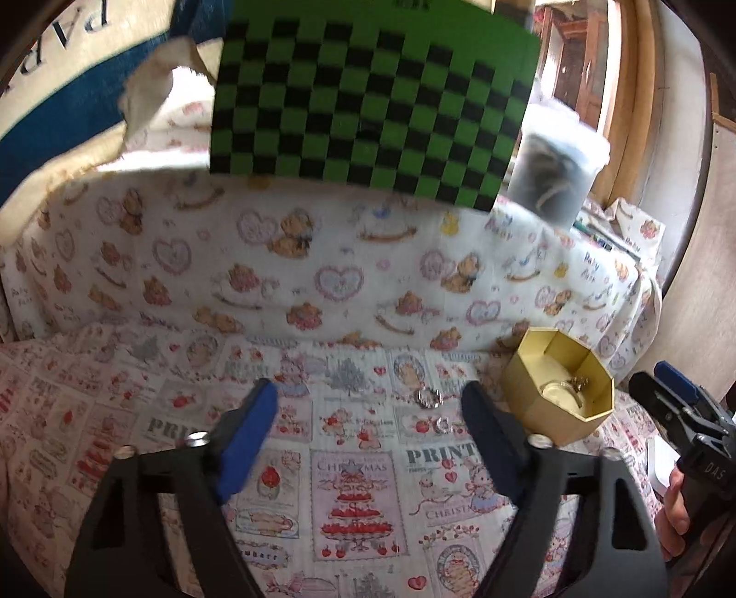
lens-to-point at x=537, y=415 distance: 7.5 in
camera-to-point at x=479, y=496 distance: 5.8 in
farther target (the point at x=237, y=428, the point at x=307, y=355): the point at x=307, y=355
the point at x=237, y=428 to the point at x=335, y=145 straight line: 5.3 in
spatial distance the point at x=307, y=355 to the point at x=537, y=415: 7.8 in
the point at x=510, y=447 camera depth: 2.7 in
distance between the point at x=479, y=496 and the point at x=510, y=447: 4.8 in
